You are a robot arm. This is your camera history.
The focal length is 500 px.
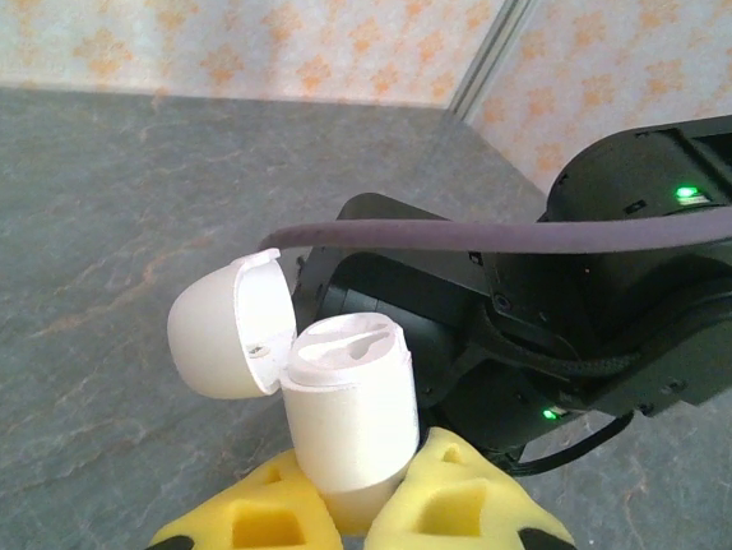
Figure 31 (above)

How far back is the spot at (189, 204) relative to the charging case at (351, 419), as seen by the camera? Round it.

16 in, approximately.

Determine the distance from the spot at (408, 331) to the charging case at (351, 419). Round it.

Estimated: 4 in.

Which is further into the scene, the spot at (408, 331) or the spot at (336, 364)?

The spot at (408, 331) sits farther back.

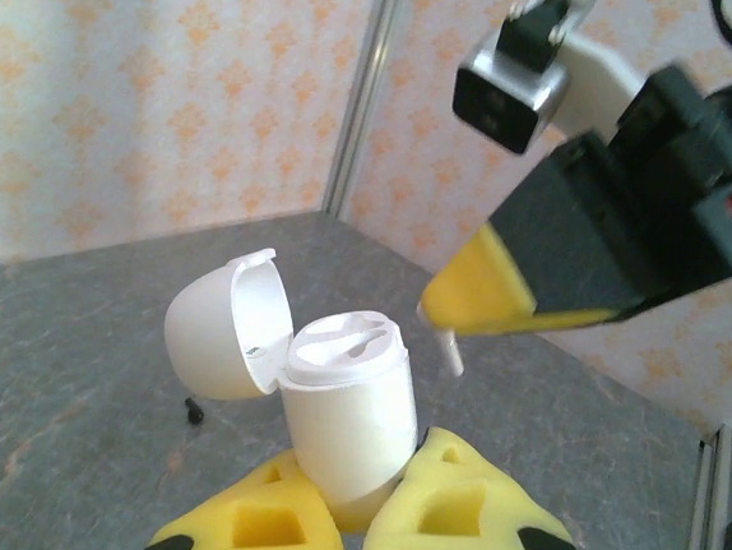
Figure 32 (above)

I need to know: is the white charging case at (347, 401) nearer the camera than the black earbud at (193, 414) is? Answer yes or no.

Yes

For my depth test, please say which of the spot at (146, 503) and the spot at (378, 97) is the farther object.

The spot at (378, 97) is the more distant one.

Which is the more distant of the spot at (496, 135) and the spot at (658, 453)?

The farther one is the spot at (658, 453).

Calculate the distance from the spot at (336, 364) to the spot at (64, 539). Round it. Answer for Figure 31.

The distance is about 11 in.

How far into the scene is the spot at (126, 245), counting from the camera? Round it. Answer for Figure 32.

About 26 in from the camera.

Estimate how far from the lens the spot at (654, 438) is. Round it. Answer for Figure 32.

24 in, roughly.

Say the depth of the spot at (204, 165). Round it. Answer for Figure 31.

I'd estimate 21 in.

